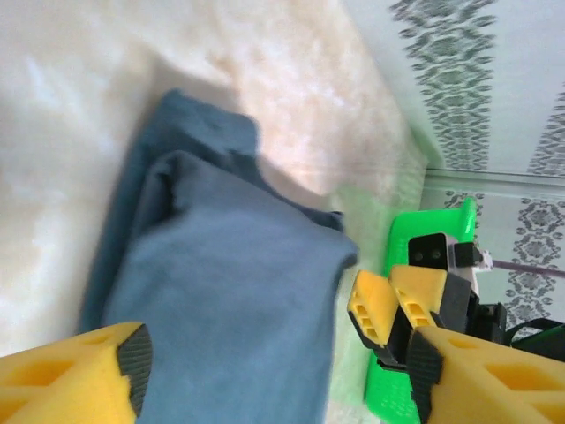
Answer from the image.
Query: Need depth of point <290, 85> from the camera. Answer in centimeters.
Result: It's roughly 22.9 centimeters from the lens.
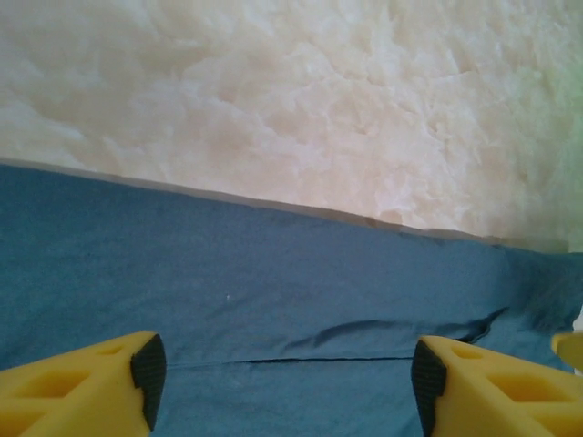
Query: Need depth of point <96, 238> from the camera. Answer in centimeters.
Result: It's roughly 18.2 centimeters from the lens.
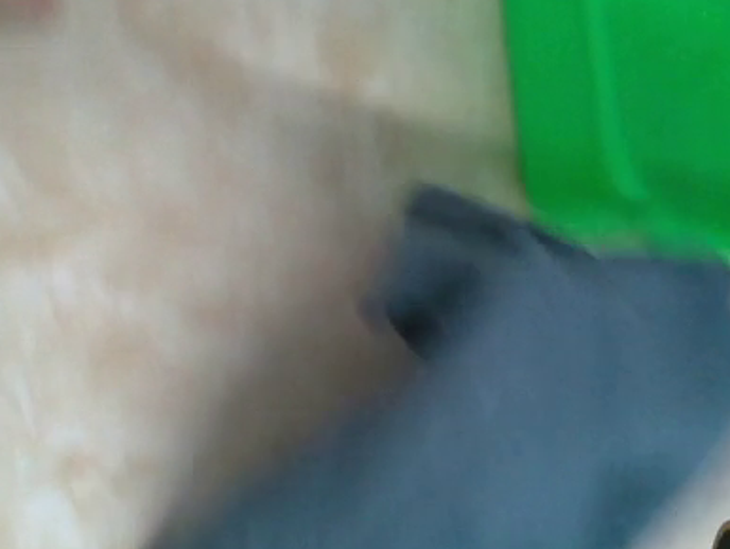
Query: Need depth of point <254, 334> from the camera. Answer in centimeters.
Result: It's roughly 35.6 centimeters from the lens.
